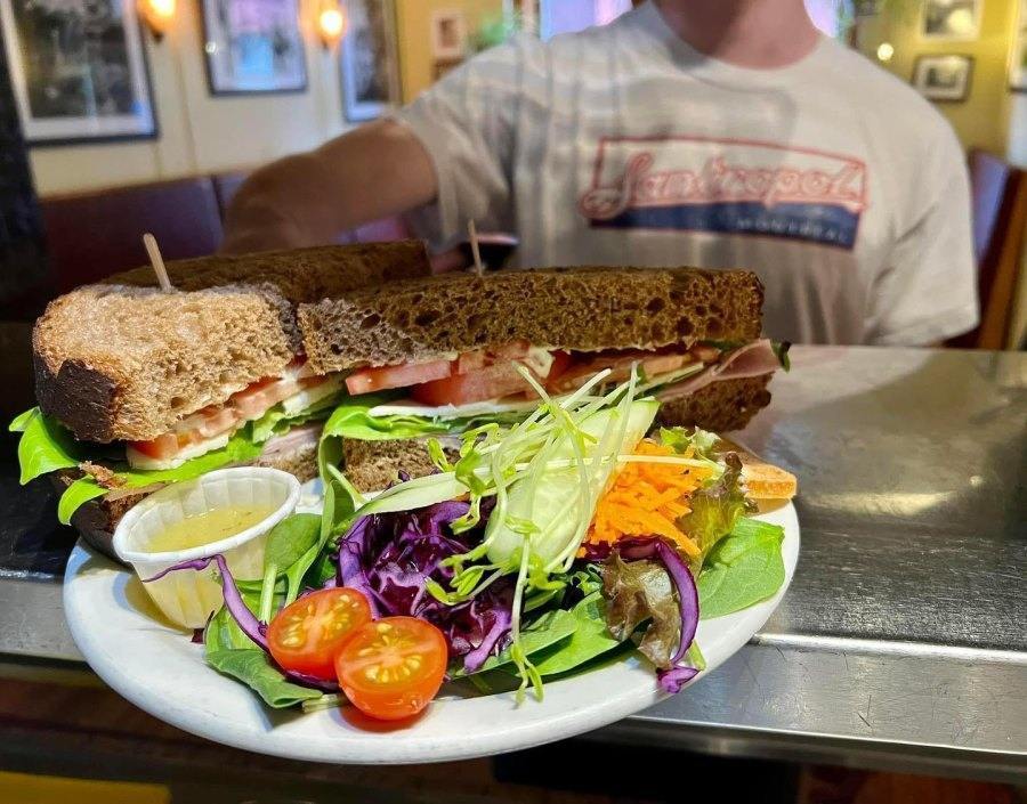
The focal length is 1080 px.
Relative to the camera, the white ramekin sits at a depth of 33.5 centimetres.
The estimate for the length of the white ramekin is 5.8 centimetres.
